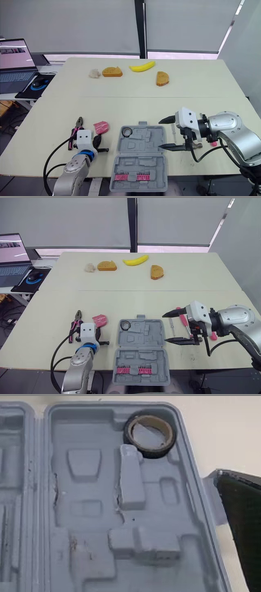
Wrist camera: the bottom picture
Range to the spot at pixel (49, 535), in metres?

That's 0.250 metres.

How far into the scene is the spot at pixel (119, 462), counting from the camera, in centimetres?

It's about 29.9 centimetres away.

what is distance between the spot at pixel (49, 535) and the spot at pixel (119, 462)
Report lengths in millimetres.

Around 87 millimetres.

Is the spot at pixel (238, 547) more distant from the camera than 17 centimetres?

no

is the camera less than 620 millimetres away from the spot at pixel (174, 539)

yes

